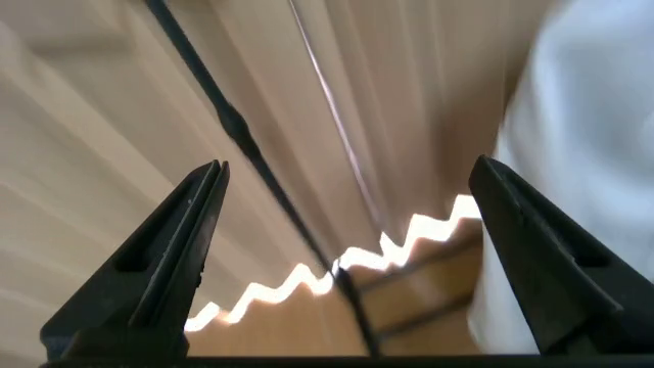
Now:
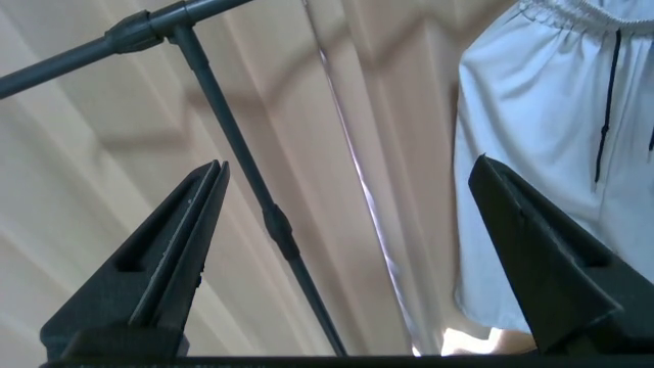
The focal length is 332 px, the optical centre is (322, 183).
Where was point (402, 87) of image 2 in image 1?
out of view
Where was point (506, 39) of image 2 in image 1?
out of view
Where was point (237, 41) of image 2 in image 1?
out of view
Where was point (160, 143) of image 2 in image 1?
[97, 45]
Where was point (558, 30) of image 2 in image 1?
out of view
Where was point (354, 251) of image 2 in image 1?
[317, 150]
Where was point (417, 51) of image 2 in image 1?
out of view
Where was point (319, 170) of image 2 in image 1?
[273, 67]
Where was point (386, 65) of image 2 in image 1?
out of view
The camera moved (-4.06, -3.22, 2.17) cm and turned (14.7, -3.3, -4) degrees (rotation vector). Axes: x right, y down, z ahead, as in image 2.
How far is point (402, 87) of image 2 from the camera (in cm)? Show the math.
In image 1: out of view, so can't triangulate
Depth: about 61.3 cm
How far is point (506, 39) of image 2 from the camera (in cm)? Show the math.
In image 1: out of view, so can't triangulate
Depth: about 47.7 cm
